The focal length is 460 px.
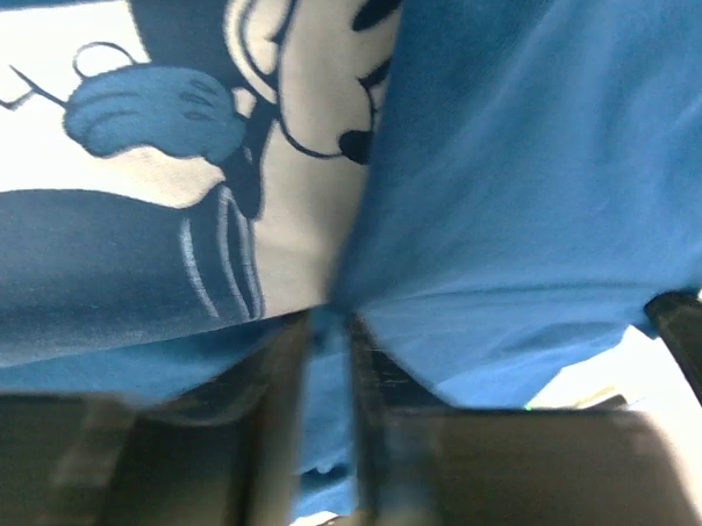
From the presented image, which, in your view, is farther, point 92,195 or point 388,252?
point 388,252

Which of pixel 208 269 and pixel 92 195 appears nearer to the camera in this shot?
pixel 92 195

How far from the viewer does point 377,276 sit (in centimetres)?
14.0

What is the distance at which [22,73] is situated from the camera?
73 mm

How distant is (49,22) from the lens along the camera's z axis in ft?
0.23

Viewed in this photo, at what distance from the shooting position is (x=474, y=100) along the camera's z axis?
0.11 metres

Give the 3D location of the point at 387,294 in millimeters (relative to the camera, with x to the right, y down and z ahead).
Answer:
(12, 10, 148)

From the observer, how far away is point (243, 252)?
11.5 centimetres

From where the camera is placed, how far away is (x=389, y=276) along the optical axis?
142 millimetres

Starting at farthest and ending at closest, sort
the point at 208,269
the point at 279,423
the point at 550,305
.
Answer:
1. the point at 550,305
2. the point at 208,269
3. the point at 279,423

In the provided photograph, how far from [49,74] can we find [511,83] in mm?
97

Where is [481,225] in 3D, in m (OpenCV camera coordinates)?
(0.041, -0.012, 0.142)

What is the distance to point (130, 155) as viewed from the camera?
89 millimetres

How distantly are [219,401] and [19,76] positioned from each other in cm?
6.3

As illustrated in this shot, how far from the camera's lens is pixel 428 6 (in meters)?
0.09

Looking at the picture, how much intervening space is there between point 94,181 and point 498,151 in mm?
100

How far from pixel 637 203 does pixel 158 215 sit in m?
0.16

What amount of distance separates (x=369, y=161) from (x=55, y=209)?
7.0 cm

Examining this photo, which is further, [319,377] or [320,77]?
[319,377]

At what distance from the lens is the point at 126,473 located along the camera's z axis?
1.36 inches

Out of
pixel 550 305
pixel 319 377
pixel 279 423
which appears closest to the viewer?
pixel 279 423

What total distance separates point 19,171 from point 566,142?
136mm

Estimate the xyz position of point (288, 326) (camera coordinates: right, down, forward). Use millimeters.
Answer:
(-17, 17, 124)
